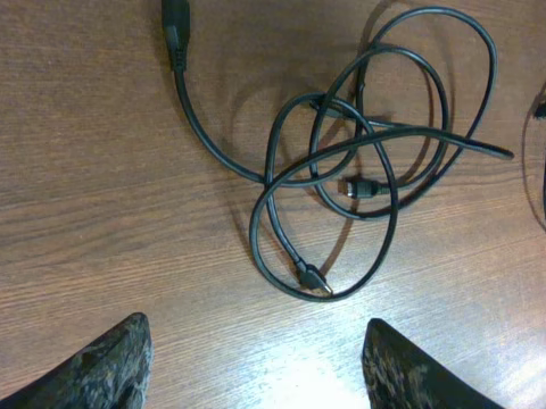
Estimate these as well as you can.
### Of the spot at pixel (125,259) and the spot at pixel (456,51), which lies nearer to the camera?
spot at pixel (125,259)

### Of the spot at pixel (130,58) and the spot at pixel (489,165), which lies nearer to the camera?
spot at pixel (130,58)

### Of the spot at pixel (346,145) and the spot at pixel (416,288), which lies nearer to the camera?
spot at pixel (346,145)

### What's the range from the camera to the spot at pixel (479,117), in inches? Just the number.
15.3

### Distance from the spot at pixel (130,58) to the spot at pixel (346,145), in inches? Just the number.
6.2

